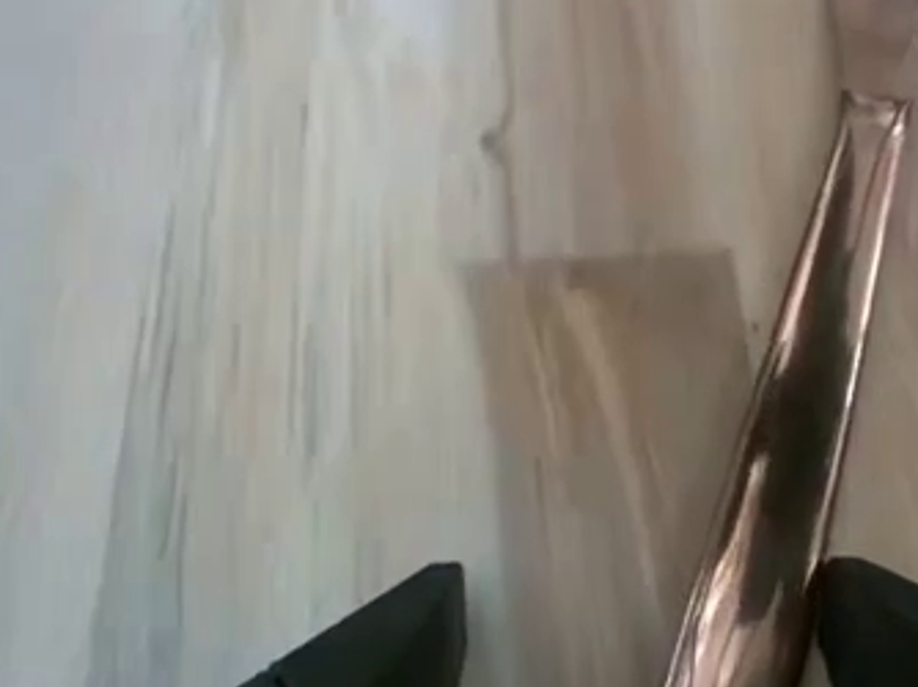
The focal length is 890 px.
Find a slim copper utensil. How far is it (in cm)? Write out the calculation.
Location: (748, 622)
Edges: (734, 465), (833, 491)
Size in pixels = √((833 − 734)² + (491 − 465)²) = 102 px
Physical size ≈ 1.3 cm
Distance = focal length × physical size / size in pixels = 890 × 1.3 / 102 = 11.3 cm
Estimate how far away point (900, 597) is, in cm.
9.2
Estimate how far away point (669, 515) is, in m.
0.113
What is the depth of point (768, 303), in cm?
12.5
